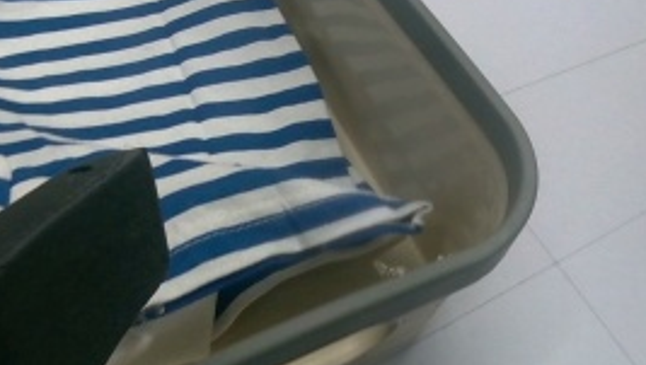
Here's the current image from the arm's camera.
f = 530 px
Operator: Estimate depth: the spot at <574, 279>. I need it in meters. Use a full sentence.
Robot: The camera is separated from the spot at <574, 279> by 0.217 m.
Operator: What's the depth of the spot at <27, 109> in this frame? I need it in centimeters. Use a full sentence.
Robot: The spot at <27, 109> lies at roughly 22.2 cm from the camera.
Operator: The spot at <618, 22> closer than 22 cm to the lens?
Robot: No
